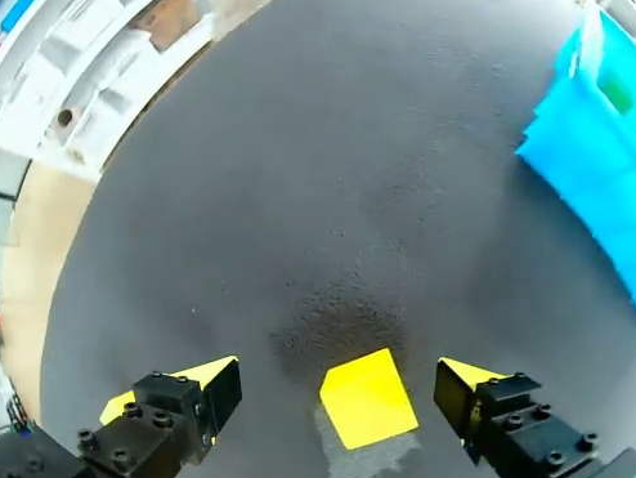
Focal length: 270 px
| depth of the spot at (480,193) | 120 mm. |
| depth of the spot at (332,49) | 146 mm. |
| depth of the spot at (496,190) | 119 mm. |
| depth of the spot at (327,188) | 132 mm. |
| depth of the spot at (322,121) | 138 mm. |
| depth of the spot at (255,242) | 133 mm. |
